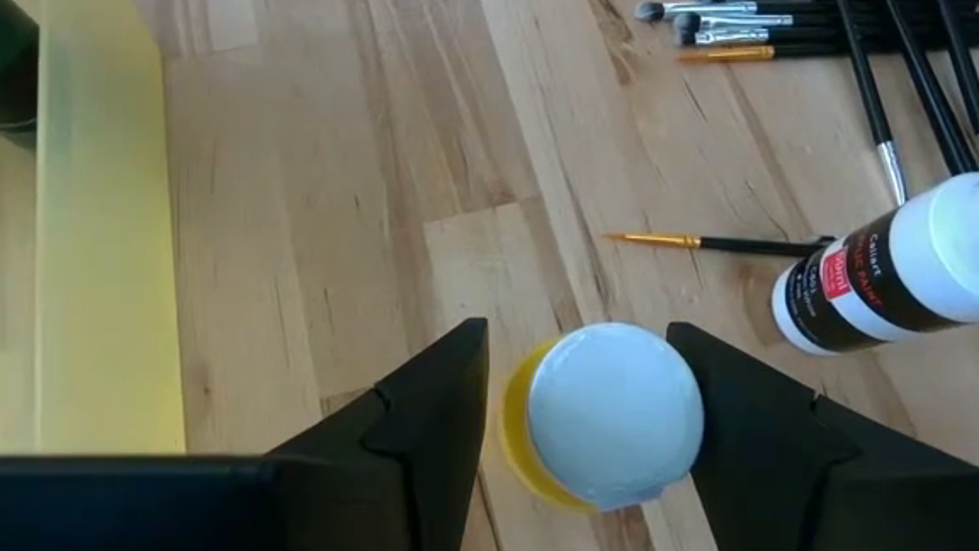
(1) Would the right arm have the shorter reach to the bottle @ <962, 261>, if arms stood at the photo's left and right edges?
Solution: yes
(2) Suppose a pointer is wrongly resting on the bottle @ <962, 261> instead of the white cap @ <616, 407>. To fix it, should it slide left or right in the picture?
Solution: left
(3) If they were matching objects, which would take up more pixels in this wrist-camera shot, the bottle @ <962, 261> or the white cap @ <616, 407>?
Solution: the white cap
